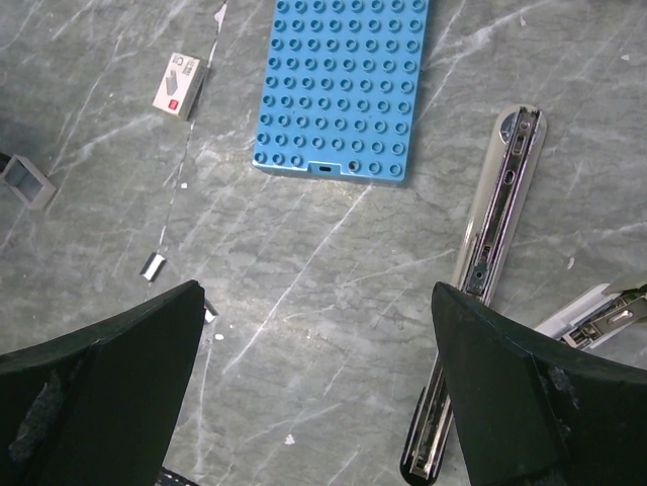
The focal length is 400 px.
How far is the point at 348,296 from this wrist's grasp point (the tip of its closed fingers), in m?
0.181

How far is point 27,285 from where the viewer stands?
41.1 centimetres

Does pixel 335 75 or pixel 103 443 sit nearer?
pixel 103 443

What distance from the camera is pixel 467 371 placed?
0.109m

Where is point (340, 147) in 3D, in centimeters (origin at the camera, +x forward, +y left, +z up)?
(31.1, -0.7, 7.3)

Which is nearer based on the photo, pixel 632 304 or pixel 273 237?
pixel 632 304

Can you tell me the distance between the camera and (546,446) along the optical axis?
2.71 inches

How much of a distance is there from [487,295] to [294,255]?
0.512ft

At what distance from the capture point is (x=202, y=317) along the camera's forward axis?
148 mm

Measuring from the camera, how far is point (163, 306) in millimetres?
114

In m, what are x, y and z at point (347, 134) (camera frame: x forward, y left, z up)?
(0.313, -0.013, 0.084)

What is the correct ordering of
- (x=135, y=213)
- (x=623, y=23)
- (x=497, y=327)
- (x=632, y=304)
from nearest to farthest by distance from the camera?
(x=497, y=327), (x=632, y=304), (x=623, y=23), (x=135, y=213)

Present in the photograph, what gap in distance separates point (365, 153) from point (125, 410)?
25.2 centimetres

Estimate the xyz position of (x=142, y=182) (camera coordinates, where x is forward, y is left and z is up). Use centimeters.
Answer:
(38.1, 18.2, 5.6)

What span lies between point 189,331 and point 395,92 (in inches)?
9.59

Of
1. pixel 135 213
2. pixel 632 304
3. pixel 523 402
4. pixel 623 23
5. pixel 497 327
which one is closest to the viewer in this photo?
pixel 523 402

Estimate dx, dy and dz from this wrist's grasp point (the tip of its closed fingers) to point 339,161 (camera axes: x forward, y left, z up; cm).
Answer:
(16.5, -1.2, 8.1)

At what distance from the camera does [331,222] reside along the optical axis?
0.333 metres

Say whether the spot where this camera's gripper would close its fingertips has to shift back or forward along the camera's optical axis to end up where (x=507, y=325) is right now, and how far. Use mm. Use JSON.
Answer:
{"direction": "back", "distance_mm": 50}

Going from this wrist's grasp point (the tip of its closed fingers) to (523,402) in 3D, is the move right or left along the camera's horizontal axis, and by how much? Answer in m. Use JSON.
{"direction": "right", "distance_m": 0.043}

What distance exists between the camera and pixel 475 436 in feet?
0.339

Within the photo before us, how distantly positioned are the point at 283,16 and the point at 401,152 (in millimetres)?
156

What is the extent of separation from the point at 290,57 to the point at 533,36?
0.189 meters

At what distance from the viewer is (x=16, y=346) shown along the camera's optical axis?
0.412 m

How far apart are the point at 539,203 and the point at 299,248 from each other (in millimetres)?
190

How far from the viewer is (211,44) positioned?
0.368 metres

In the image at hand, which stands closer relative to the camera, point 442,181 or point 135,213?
point 442,181
